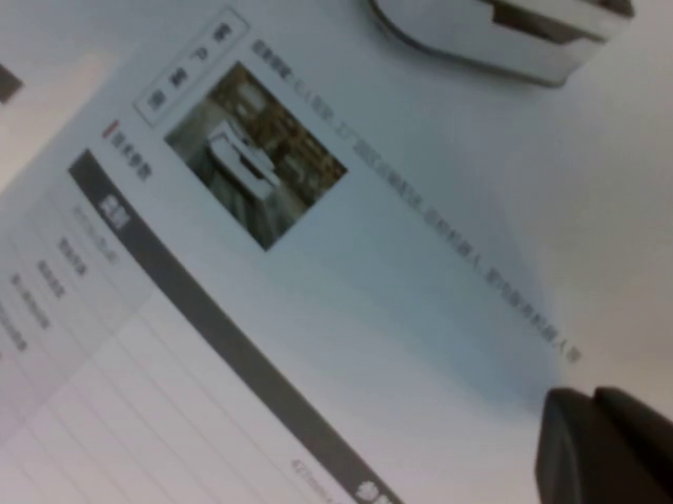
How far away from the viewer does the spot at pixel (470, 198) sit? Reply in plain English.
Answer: The spot at pixel (470, 198) has a depth from the camera of 0.147 m.
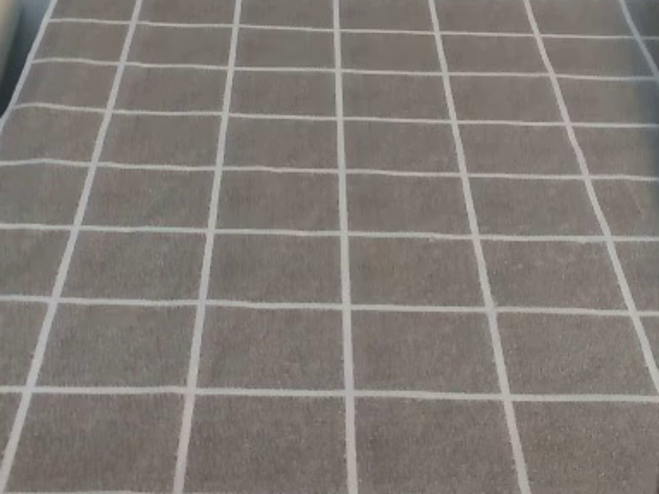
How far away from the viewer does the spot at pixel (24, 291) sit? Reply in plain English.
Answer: The spot at pixel (24, 291) has a depth from the camera of 0.373 m.
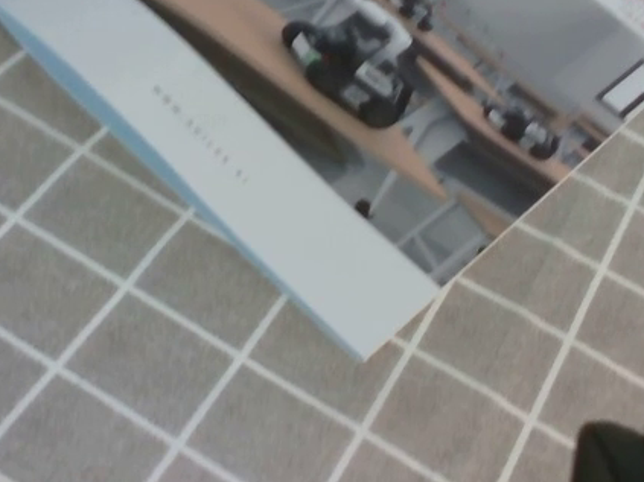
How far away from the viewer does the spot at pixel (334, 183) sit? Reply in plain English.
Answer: The spot at pixel (334, 183) has a depth from the camera of 0.364 m.
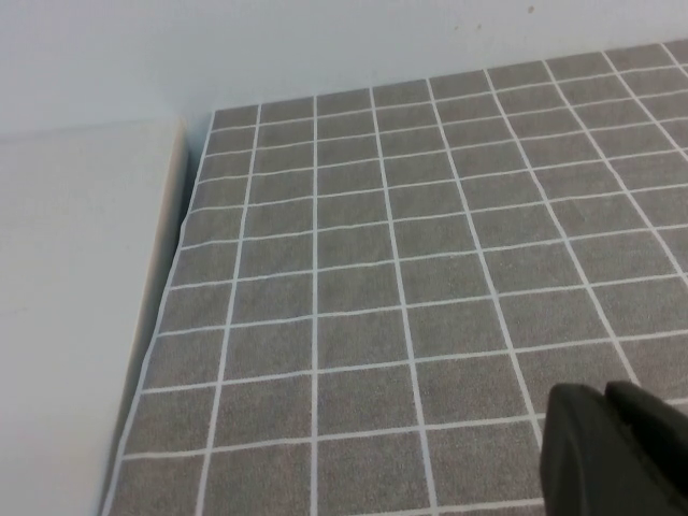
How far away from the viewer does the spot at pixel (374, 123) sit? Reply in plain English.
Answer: The spot at pixel (374, 123) has a depth from the camera of 0.553 m.
